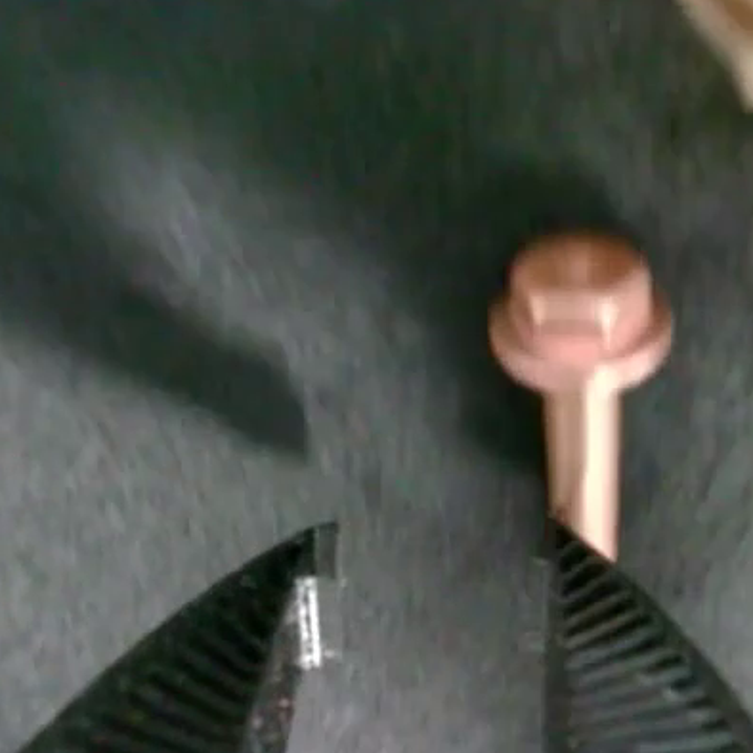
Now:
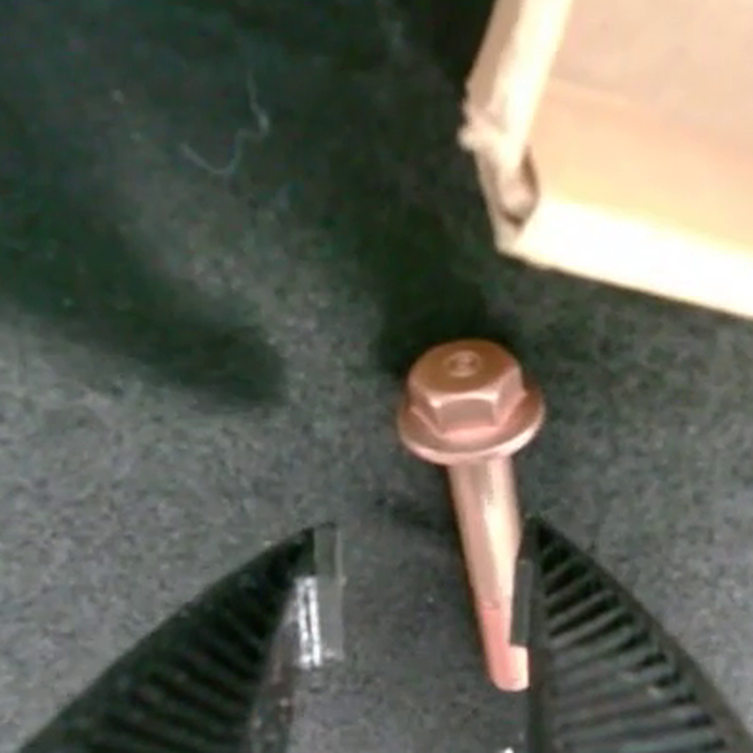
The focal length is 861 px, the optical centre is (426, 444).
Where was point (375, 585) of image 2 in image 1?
[446, 517]
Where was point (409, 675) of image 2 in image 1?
[471, 616]
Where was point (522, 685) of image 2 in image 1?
hidden
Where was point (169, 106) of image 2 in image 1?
out of view
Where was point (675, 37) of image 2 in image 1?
out of view
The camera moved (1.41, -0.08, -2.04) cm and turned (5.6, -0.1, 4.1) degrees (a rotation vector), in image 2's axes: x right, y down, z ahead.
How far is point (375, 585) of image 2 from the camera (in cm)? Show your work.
Match in image 1: (446, 517)
Lens distortion: small
With the camera's turn undone = (446, 517) rotated by (-5.6, 0.1, -4.1) degrees = (456, 601)
Shift in x = 456 - 375 = 81 px
Pixels from centre = 456 - 426 = 30 px
Depth = (focal length × move right - pixels from centre × move ahead) / shift = (861 × 1.41 - 30 × (-2.04)) / 81 = (1214.01 - (-61.2)) / 81 = 1275.21 / 81 = 15.7 cm
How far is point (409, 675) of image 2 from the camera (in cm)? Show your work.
Match in image 1: (471, 616)
Lens distortion: small
With the camera's turn undone = (471, 616) rotated by (-5.6, 0.1, -4.1) degrees = (489, 702)
Shift in x = 489 - 409 = 80 px
Pixels from centre = 489 - 426 = 63 px
Depth = (focal length × move right - pixels from centre × move ahead) / shift = (861 × 1.41 - 63 × (-2.04)) / 80 = (1214.01 - (-128.52)) / 80 = 1342.53 / 80 = 16.8 cm
